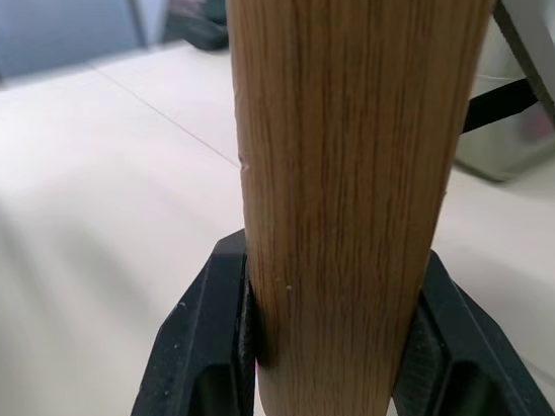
(1) Tell me how far it is between the surface at (541,24) and the surface at (440,365).
Solution: 2.5 inches
(2) Please tell me the depth of the surface at (440,365) as seen from the camera.
Solution: 2.3 inches
(3) Determine whether the surface at (303,412) is located at a distance greater than 5 inches from the camera.
Solution: no
(4) For this image, is the camera closer to the surface at (447,280) or not, when compared with the surface at (107,244)?
Solution: yes
(5) Quick one: depth of the surface at (258,221)?
Solution: 2.3 inches
(6) The surface at (541,24) — depth?
Solution: 2.8 inches
(7) What's the depth to the surface at (438,385)?
Solution: 2.3 inches
